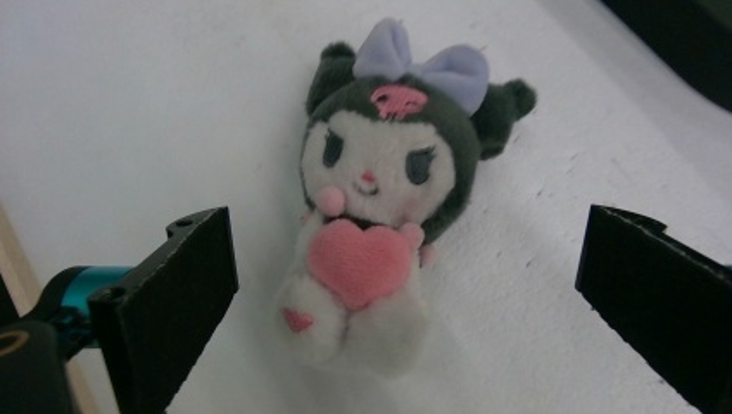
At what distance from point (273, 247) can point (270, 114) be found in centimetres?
6.3

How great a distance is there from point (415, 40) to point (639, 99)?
118 millimetres

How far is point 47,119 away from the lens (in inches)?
6.59

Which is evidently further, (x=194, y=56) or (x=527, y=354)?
(x=194, y=56)

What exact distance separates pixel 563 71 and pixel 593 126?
3.3 centimetres

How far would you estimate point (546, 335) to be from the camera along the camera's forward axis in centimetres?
15.3

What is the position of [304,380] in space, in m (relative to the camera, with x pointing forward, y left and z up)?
(0.144, 0.024, -0.067)

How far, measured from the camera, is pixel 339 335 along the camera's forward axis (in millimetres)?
108

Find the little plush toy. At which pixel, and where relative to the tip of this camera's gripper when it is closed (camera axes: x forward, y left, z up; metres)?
(372, 207), offset (0.009, 0.007, 0.006)

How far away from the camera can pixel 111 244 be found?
0.505ft

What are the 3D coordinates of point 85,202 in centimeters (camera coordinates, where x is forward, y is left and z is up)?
(15.8, 11.9, 0.1)

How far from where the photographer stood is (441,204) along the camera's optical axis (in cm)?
12.5

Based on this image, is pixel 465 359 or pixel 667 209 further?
pixel 667 209

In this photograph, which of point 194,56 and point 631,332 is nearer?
point 631,332

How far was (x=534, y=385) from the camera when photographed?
148mm

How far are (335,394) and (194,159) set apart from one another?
0.116 meters

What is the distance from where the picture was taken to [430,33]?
19.4 centimetres

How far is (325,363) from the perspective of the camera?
112 mm
